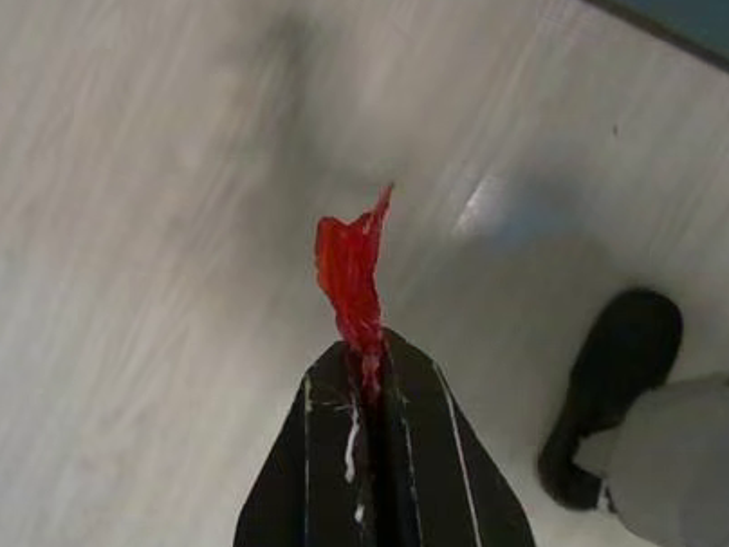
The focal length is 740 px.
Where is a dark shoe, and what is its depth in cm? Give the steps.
Location: (610, 380)
Edges: (551, 495), (661, 294)
Size in pixels = √((661 - 551)² + (495 - 294)²) = 229 px
True size ≈ 18.7 cm
Distance = focal length · true size / size in pixels = 740 · 18.7 / 229 = 60.4 cm
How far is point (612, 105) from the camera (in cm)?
58.7
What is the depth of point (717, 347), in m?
0.585
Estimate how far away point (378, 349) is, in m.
0.094
